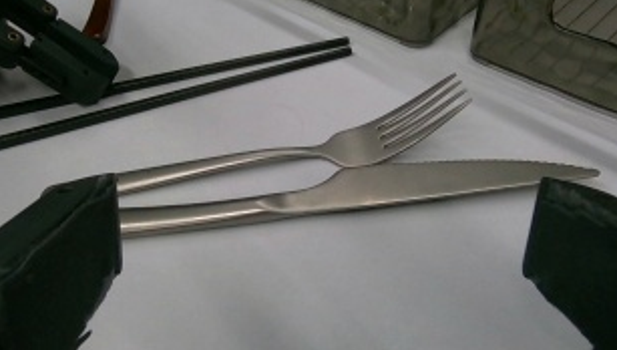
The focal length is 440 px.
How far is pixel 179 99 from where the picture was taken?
9.07 inches

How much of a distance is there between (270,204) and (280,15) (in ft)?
0.488

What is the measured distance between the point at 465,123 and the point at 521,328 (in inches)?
3.60

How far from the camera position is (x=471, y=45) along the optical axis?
227mm

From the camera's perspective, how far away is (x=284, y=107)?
0.716 feet

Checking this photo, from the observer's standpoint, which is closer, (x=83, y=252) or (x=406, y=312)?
(x=83, y=252)

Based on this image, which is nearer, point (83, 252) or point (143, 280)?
point (83, 252)

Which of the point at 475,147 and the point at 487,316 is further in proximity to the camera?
the point at 475,147

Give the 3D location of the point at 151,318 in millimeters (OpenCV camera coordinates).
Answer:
(-57, 52, 156)

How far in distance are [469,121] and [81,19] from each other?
27.3cm

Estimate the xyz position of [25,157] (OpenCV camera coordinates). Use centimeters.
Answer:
(-14.7, -0.9, 21.6)

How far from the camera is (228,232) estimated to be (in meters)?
0.176

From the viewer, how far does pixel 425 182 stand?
178 mm

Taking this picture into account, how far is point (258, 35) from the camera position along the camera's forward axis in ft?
0.859

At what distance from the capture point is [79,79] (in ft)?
0.716

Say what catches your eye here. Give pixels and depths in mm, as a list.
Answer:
- fork [334,145]: 197 mm
- knife [413,186]: 177 mm

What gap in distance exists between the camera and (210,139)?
209mm

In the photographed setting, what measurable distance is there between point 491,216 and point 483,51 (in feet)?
0.315
